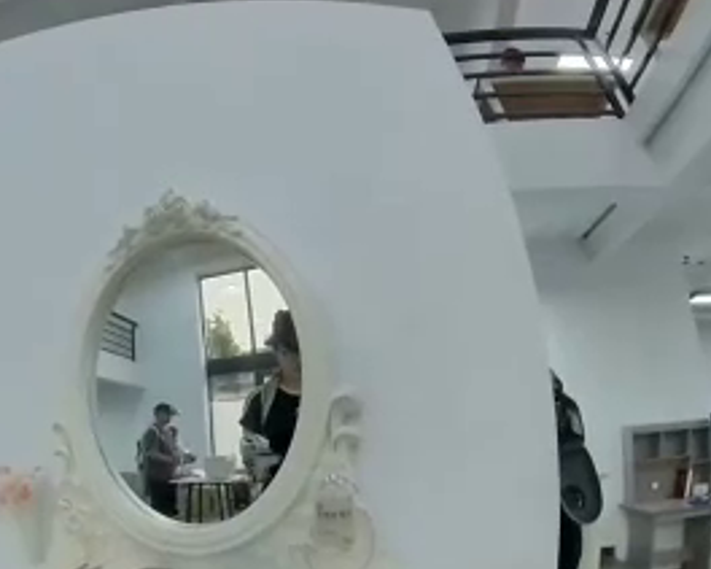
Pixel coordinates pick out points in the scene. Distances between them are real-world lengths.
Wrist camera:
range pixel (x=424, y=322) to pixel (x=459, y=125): 42.5 cm.
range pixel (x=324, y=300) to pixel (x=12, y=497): 75.1 cm.
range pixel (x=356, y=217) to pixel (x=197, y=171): 35.7 cm.
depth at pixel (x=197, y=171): 88.6 cm.
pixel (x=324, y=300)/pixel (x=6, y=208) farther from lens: Pixel (x=6, y=208).
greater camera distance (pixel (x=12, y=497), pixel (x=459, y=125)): Pixel (x=459, y=125).
